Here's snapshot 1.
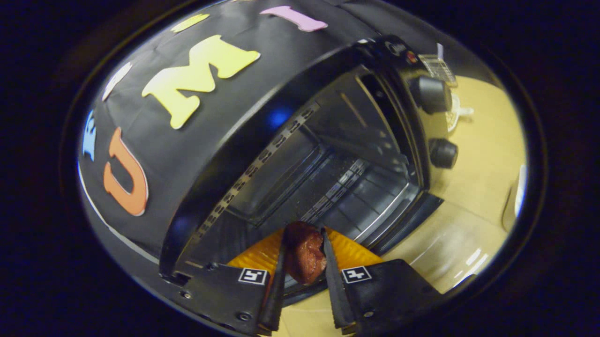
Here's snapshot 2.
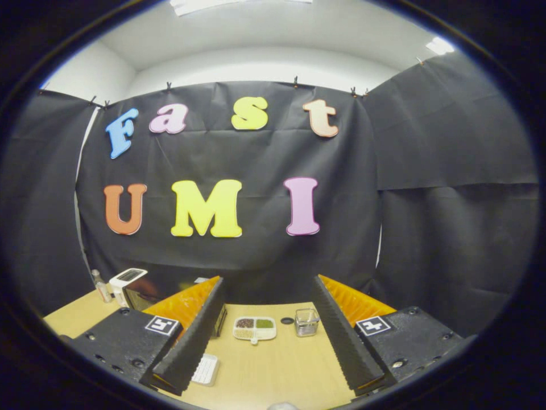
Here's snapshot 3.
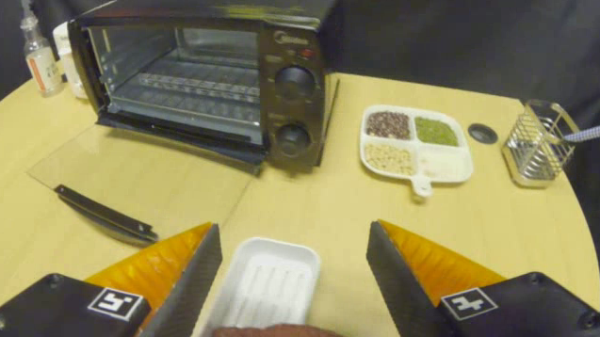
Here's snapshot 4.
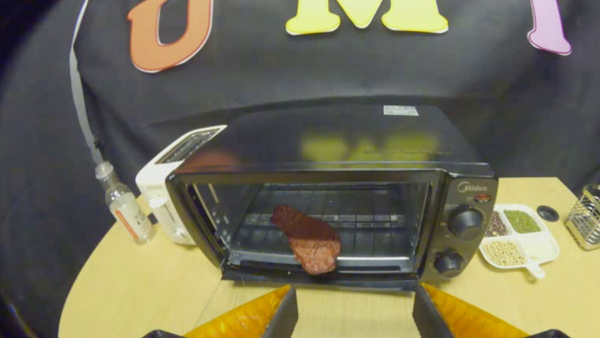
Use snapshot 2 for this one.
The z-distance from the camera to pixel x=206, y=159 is 841 mm.
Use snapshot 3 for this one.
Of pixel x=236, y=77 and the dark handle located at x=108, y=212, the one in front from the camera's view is the dark handle located at x=108, y=212.
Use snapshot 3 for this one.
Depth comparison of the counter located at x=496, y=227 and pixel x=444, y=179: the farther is pixel x=444, y=179.
